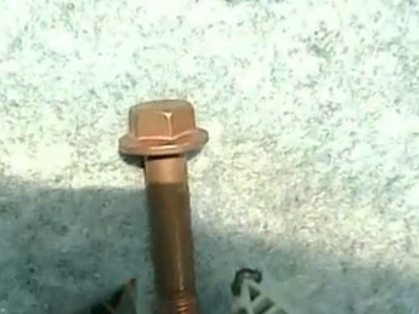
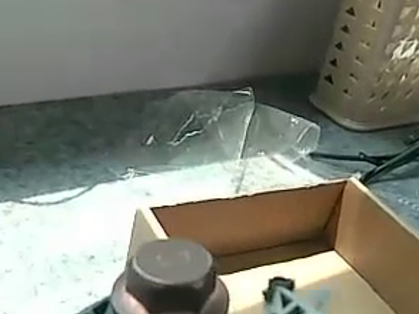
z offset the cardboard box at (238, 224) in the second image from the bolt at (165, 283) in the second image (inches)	11
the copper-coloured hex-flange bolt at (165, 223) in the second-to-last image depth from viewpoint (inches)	6
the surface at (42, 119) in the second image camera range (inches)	20
